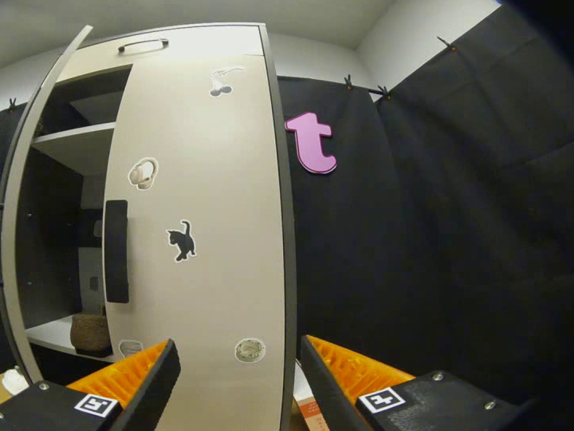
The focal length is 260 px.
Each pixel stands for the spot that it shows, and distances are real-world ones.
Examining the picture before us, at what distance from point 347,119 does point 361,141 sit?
12.9 cm

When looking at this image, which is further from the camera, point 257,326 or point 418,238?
point 418,238

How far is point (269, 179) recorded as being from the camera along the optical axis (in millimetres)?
359

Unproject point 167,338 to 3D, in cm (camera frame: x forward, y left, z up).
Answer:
(27.7, 15.3, -19.0)

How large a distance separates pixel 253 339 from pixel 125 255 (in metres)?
0.213

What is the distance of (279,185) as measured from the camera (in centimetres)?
36.4

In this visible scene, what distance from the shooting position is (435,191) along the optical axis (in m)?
0.831

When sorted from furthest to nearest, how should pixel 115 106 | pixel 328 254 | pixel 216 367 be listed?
pixel 328 254 > pixel 115 106 > pixel 216 367

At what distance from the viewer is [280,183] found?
36.5 cm

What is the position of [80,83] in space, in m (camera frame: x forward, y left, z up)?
(0.345, 0.431, 0.346)

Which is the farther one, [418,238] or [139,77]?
[418,238]

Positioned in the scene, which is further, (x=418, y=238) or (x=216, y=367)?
(x=418, y=238)

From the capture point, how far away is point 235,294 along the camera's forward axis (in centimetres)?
31.5

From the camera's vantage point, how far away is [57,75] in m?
0.304

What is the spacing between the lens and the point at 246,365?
0.984 ft

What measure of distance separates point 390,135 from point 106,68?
1.083m

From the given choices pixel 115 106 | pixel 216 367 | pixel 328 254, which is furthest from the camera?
pixel 328 254

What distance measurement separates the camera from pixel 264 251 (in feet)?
1.109

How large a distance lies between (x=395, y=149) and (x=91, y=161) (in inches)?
43.59

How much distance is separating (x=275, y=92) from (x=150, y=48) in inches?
12.08

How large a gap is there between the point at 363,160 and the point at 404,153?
0.644 feet

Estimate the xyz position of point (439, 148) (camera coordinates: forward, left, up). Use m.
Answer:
(0.809, -0.594, 0.283)

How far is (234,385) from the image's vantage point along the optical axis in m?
0.288
